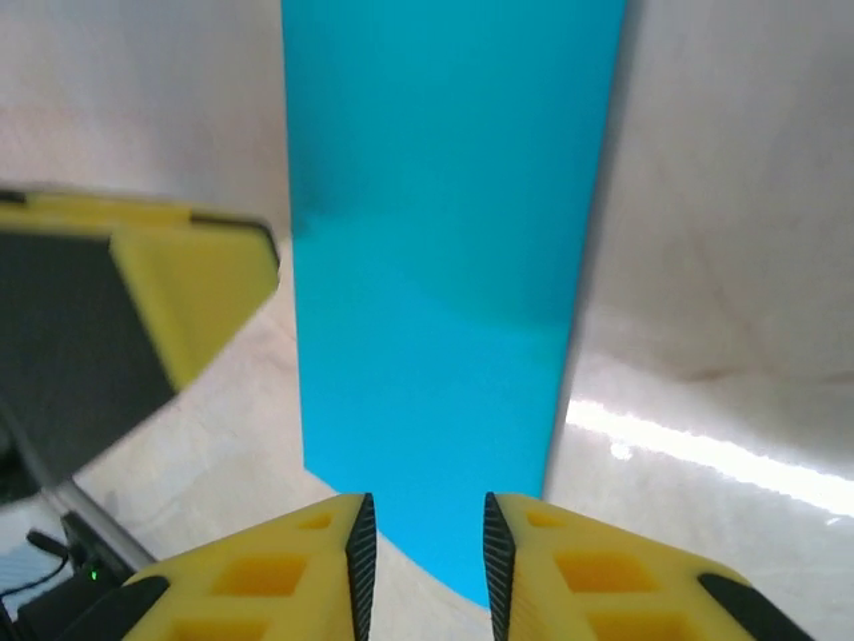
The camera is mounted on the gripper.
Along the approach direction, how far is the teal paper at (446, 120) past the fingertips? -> About 63 mm.
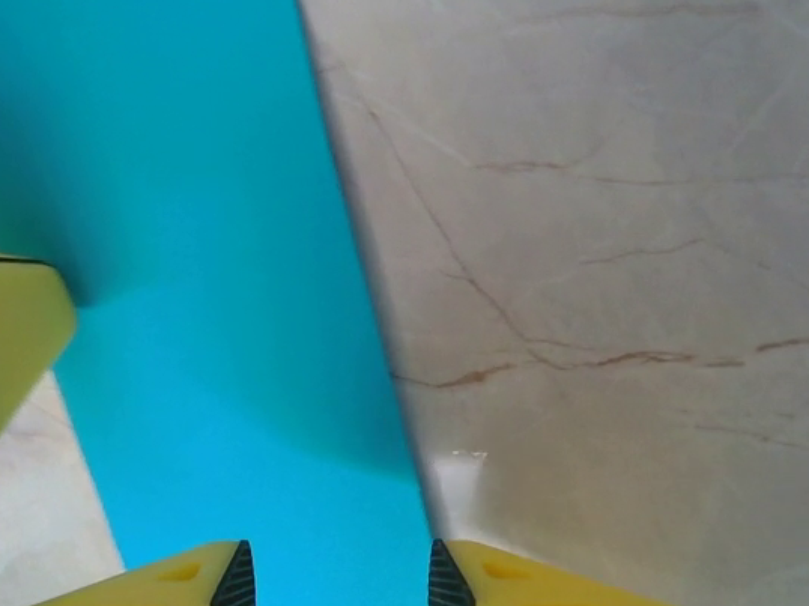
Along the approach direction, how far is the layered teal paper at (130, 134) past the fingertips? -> About 46 mm.
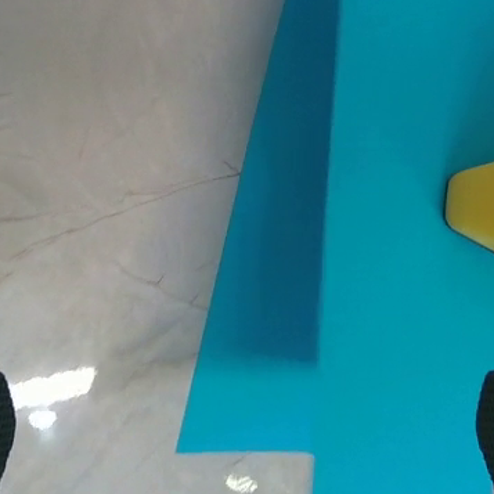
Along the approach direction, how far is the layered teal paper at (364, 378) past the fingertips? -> About 38 mm.
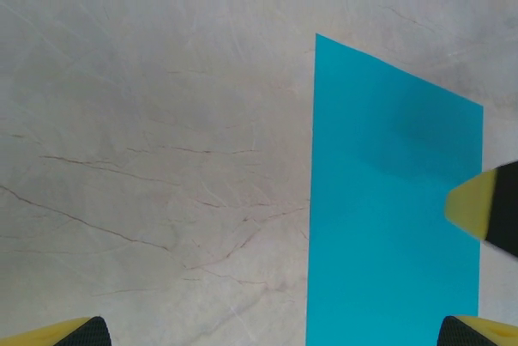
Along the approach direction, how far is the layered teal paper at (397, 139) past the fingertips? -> About 153 mm.
